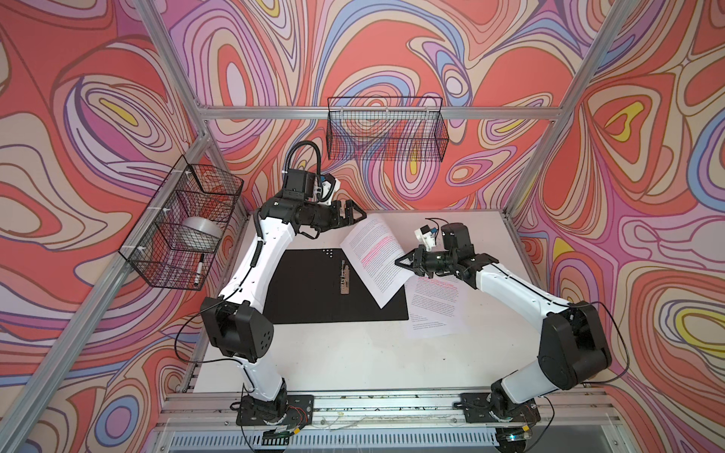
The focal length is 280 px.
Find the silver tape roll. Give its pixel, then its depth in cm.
(201, 234), 71.4 cm
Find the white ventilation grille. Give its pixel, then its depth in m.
(477, 440), 0.710 m
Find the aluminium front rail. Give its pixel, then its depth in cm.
(588, 407), 77.0 cm
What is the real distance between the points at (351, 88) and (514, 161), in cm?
69.6
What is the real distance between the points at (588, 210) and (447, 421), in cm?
73.1
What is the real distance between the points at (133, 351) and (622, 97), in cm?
138.6
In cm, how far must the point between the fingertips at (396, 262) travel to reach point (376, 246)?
9.4
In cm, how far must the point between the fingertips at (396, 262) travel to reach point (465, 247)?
22.0
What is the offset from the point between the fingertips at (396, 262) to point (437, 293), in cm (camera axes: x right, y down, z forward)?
16.1, 12.2, 14.3
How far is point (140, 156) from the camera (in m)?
0.700
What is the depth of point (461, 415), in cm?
74.6
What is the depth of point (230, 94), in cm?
89.1
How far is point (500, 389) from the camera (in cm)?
66.5
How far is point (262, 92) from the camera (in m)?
0.893
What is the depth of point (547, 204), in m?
1.035
